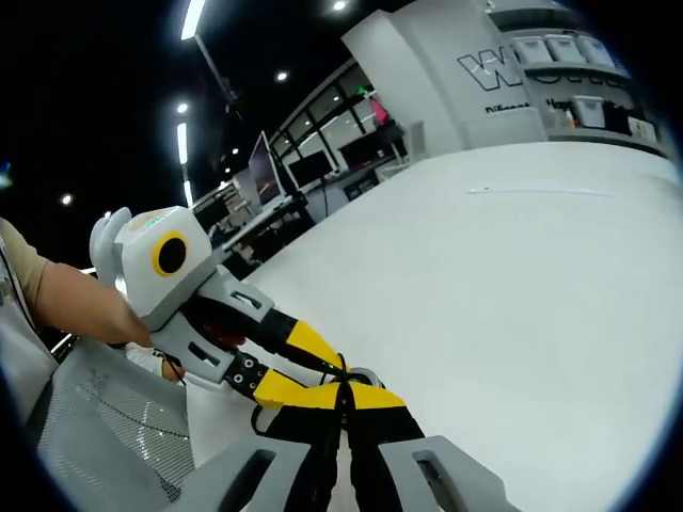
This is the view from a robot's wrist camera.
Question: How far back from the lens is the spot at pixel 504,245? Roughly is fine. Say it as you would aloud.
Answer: Twenty centimetres.

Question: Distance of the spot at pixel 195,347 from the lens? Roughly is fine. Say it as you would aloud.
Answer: Twelve centimetres.

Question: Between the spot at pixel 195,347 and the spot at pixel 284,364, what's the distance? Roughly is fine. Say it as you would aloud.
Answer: Eleven centimetres.

